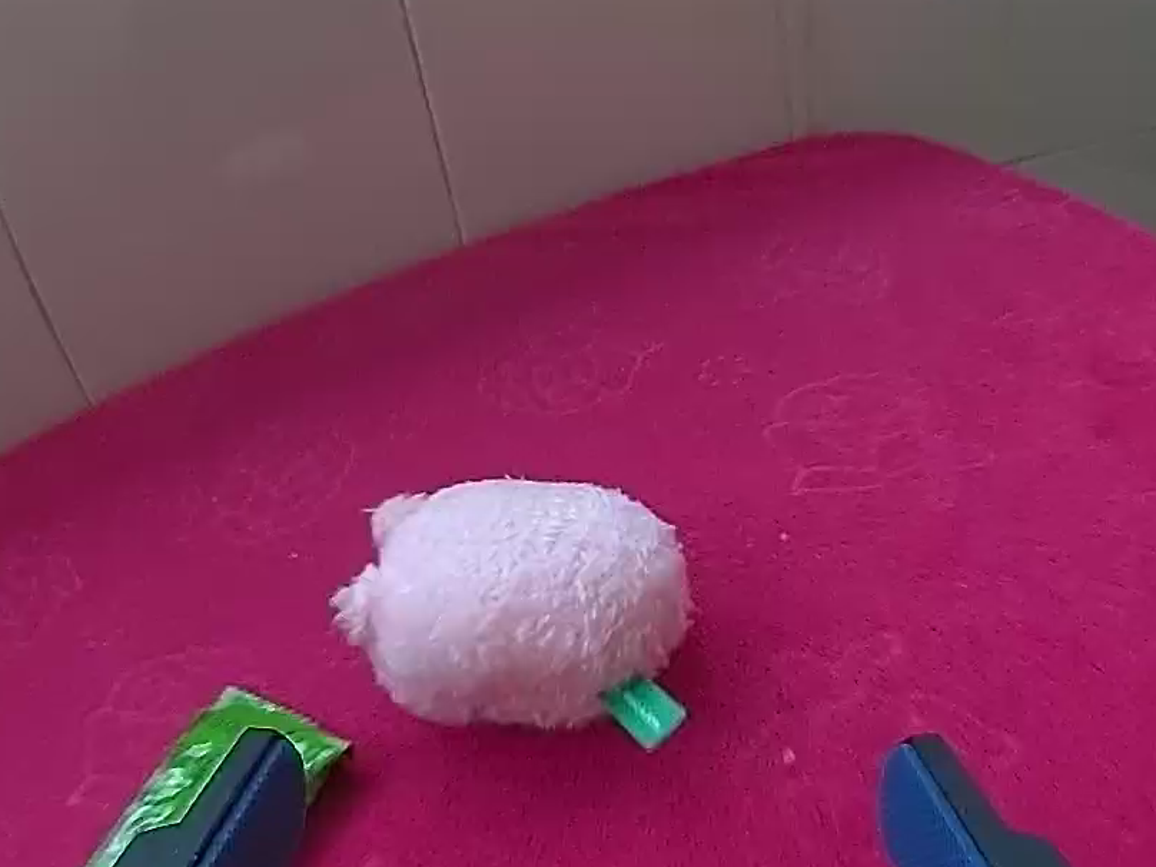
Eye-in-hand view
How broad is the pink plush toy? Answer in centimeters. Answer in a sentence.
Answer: The width of the pink plush toy is 5.4 centimetres.
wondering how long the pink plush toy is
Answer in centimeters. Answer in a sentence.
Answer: Based on the photo, the length of the pink plush toy is estimated at 7.9 centimetres.
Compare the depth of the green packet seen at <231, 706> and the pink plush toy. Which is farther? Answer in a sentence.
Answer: Measured from the camera, the farther of the green packet seen at <231, 706> and the pink plush toy is the green packet.
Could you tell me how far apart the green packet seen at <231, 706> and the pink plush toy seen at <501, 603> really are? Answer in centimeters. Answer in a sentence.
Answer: Measured point to point, the green packet seen at <231, 706> and the pink plush toy seen at <501, 603> are 9.0 centimetres apart.
